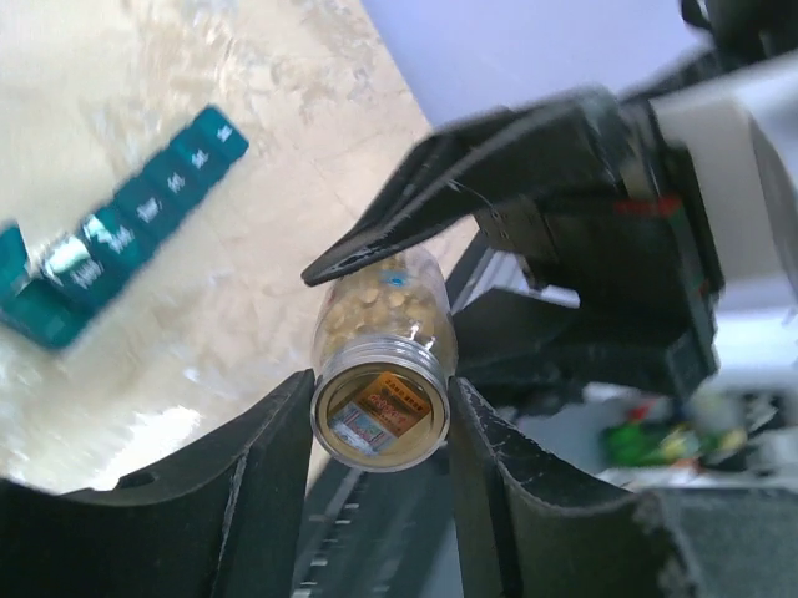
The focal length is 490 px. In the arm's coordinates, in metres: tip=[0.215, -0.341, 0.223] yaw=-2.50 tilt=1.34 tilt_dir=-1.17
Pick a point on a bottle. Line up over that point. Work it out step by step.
Bottle: pixel (383, 339)
Where the gripper would land: (380, 383)
Offset right in the image: about -0.009 m
Offset up in the image: about 0.009 m
Image right, in the arm's axes = (cos(yaw), sin(yaw)) = (cos(-2.50), sin(-2.50)) = (-0.801, -0.598)
Image up, in the arm's axes = (-sin(yaw), cos(yaw)) = (0.598, -0.801)
Move = offset right * image right + offset up * image up = -0.009 * (-0.801, -0.598) + 0.009 * (0.598, -0.801) = (0.013, -0.002) m
Target = tip + move = (0.215, -0.341) + (0.013, -0.002) = (0.228, -0.343) m
Length of the move = sqrt(0.013^2 + (-0.002)^2) = 0.013 m
Already lined up (within 0.02 m)? 0.013 < 0.02, so yes
